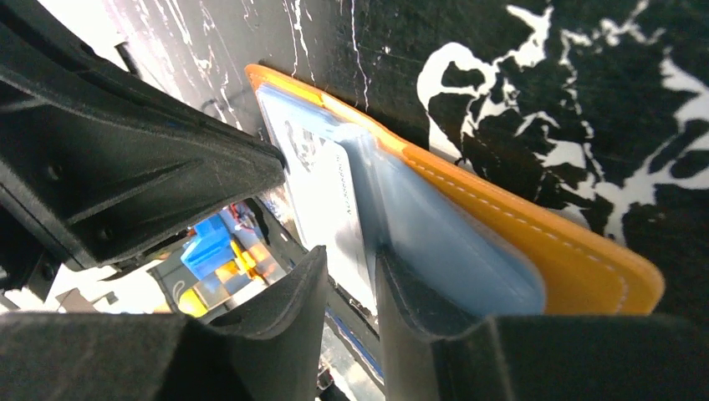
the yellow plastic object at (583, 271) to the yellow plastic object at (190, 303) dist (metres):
0.865
